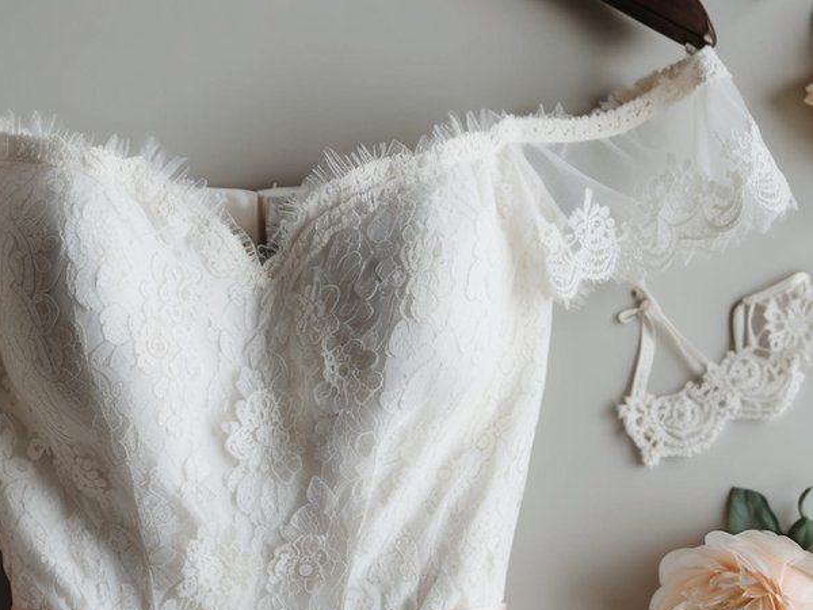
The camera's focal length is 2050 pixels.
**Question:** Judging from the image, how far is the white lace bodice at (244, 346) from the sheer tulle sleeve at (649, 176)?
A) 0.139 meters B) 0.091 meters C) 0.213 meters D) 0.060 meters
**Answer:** C) 0.213 meters

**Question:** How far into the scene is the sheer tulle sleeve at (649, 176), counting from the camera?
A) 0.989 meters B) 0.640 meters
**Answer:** A) 0.989 meters

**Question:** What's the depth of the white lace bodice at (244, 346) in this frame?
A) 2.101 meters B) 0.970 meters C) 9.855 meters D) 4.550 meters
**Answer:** B) 0.970 meters

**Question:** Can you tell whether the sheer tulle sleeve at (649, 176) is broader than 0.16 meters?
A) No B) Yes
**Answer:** A) No

